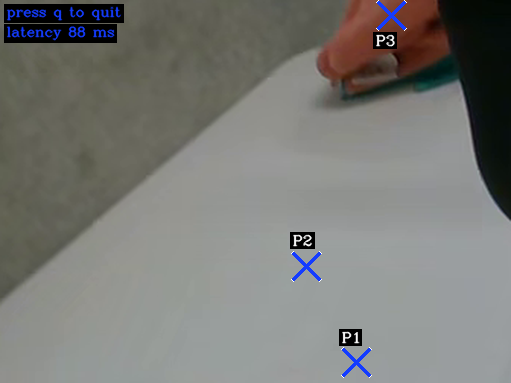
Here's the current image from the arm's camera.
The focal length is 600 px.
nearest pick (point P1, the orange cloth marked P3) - Point P1
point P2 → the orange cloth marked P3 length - 29.5 cm
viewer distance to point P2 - 46.4 cm
